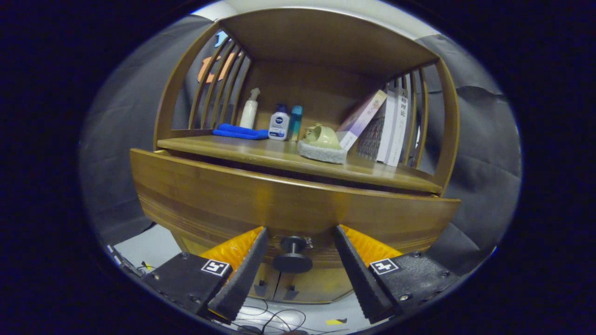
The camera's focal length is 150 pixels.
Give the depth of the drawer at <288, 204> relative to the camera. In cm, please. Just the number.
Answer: 14
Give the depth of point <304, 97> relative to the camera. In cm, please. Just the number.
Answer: 47
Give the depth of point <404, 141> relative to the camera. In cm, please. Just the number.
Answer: 33
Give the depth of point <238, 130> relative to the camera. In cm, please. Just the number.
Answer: 37
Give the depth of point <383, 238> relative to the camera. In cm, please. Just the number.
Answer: 15
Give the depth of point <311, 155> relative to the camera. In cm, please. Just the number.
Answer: 22
